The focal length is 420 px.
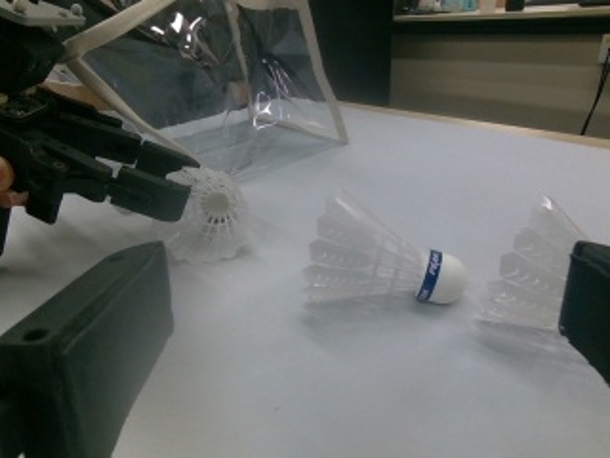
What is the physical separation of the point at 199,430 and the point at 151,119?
242mm

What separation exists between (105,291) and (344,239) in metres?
0.136

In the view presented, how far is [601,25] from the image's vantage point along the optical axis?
1165mm

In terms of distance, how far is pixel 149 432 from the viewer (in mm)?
165

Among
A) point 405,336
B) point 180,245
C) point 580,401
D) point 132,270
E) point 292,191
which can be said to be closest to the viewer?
point 132,270

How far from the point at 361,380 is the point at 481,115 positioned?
1568 mm

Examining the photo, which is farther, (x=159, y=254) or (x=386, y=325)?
(x=386, y=325)

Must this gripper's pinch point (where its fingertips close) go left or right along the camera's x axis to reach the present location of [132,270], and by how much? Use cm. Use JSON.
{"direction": "left", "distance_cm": 4.8}

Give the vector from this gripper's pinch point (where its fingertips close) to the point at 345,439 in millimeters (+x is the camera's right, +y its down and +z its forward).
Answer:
(0, 71, 39)

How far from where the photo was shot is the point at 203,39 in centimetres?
34.8

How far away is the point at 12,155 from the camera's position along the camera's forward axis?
0.218 m

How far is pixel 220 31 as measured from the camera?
1.195 feet

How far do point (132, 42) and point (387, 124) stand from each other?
0.317 metres

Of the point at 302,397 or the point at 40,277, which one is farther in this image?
the point at 40,277

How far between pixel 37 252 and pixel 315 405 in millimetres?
250

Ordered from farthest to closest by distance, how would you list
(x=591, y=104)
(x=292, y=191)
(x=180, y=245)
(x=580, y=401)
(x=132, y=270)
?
(x=591, y=104)
(x=292, y=191)
(x=180, y=245)
(x=580, y=401)
(x=132, y=270)

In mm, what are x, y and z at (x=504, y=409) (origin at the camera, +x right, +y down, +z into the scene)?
(76, 69, 153)

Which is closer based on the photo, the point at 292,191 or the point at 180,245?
the point at 180,245

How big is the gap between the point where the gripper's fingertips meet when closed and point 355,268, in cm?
8.9

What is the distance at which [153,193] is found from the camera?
24.4cm

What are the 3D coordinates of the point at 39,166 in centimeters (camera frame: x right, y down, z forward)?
(-13.3, -3.1, 21.4)

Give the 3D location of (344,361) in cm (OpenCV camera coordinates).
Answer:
(1.8, 5.9, 18.5)

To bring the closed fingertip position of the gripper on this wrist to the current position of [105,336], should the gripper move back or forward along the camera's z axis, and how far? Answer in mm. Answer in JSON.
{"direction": "back", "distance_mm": 42}

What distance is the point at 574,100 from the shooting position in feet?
4.239

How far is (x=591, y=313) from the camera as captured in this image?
0.256 ft

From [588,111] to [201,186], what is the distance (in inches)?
57.14

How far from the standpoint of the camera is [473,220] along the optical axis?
0.284 meters
